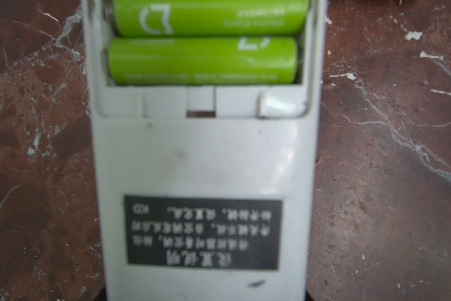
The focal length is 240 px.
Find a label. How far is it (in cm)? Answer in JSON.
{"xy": [180, 233], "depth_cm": 5.5}
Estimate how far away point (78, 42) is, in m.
0.169
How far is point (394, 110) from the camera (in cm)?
13.9
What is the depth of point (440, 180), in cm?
13.4
